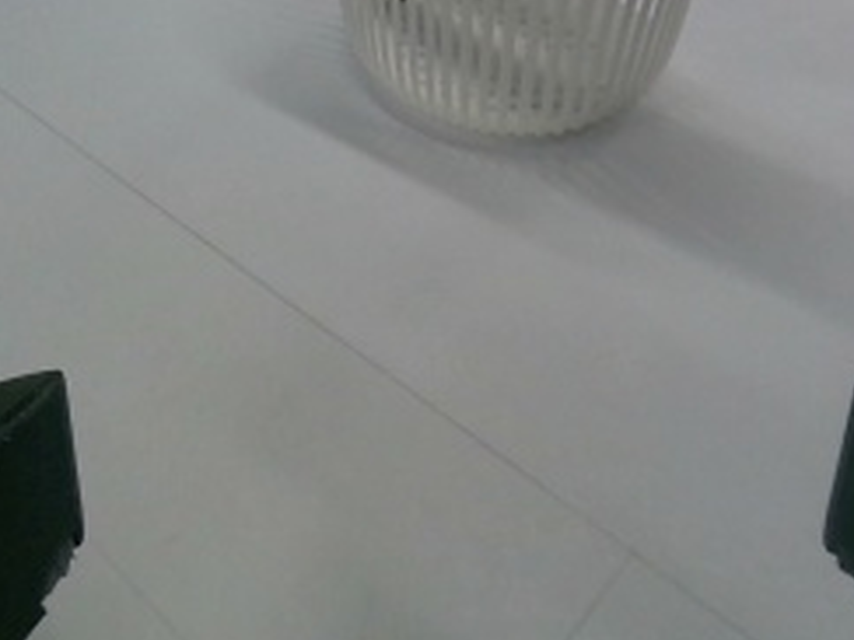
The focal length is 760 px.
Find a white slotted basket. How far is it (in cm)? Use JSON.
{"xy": [512, 33], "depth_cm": 23.1}
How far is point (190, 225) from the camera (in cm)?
26.8
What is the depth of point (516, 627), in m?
0.190
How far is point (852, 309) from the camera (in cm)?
22.7
